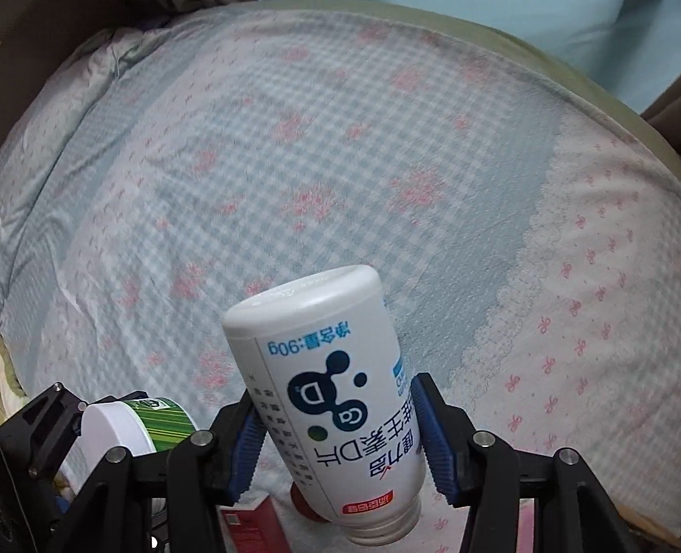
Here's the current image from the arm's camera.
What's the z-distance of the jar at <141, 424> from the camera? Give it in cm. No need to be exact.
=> Approx. 11 cm.
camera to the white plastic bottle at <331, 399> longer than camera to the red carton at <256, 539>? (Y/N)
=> N.
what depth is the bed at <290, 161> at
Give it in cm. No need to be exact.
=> Approx. 32 cm.
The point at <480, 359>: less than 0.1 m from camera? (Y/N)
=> N.
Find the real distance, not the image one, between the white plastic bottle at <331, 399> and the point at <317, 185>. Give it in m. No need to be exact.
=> Approx. 0.27 m.
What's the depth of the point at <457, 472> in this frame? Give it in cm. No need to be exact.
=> Approx. 6 cm.
